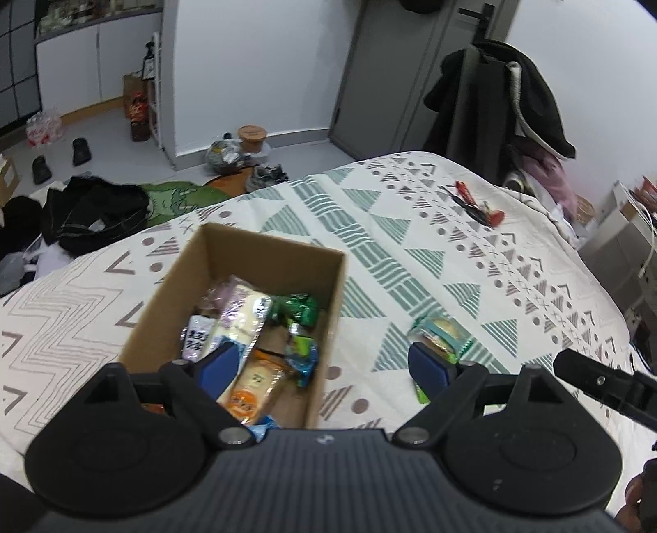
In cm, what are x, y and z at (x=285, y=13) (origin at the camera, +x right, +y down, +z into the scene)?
(-17.6, -115.0, 97.8)

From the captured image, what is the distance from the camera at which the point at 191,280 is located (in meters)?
0.291

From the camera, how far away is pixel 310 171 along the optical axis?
1464 mm

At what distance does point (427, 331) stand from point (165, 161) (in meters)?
1.441

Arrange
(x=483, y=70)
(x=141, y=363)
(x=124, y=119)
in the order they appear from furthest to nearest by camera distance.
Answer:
(x=124, y=119), (x=483, y=70), (x=141, y=363)

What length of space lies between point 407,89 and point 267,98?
67.4cm

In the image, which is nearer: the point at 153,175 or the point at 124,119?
the point at 153,175

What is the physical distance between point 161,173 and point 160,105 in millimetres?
345

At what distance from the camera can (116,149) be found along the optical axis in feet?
4.252

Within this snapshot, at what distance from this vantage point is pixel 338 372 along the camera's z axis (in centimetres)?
31.3

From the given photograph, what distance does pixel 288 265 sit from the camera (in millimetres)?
312

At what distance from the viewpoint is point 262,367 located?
271mm

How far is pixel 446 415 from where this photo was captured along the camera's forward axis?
0.219 ft

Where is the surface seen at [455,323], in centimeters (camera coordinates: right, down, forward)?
(17.8, 6.8, 38.7)

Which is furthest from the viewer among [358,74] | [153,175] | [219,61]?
[358,74]

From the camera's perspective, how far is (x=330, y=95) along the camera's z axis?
150.4cm

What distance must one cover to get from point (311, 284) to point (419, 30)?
1365 mm

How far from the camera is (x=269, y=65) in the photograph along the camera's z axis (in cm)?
115.7

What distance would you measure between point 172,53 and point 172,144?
1.459ft

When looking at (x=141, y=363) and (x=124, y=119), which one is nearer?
(x=141, y=363)

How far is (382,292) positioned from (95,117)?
7.715 feet

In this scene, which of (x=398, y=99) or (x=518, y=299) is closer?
(x=518, y=299)

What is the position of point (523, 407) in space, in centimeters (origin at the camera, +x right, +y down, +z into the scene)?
(5.1, 3.4, 6.1)
